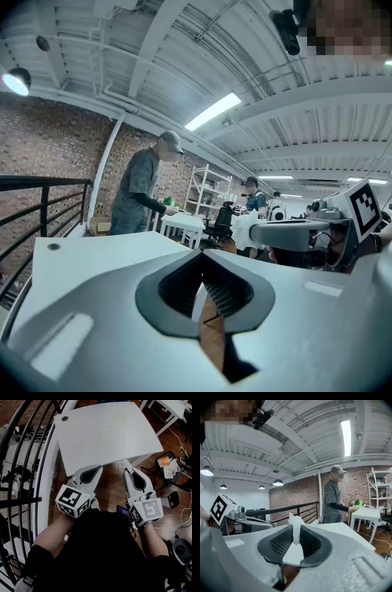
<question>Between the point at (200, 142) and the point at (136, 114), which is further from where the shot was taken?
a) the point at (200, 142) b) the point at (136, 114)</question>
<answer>a)</answer>
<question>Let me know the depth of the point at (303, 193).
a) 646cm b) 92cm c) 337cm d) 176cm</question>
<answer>c)</answer>
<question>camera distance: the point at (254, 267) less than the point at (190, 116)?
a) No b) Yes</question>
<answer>b)</answer>
